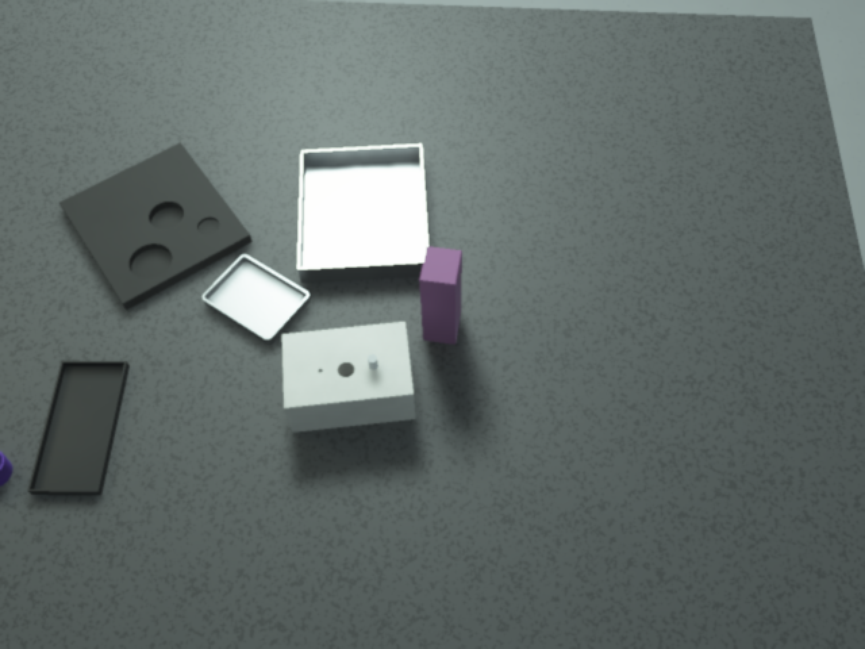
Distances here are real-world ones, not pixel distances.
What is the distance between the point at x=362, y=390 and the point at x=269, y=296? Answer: 7 inches.
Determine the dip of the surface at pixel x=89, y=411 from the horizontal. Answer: 0 degrees.
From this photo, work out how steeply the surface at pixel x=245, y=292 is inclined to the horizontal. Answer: 0 degrees.
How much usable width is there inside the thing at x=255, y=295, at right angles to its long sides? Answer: 2 inches.
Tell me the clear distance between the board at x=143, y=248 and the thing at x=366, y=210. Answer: 2 inches.
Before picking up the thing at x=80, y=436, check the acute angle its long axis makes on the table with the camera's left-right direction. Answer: 89 degrees.
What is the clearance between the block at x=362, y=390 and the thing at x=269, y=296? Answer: 1 inch.
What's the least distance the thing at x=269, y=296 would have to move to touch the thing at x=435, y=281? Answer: 5 inches.
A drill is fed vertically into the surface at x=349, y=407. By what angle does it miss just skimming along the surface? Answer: 1 degree.
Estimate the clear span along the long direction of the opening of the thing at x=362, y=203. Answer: 6 inches.
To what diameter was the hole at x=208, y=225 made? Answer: 1 inch.
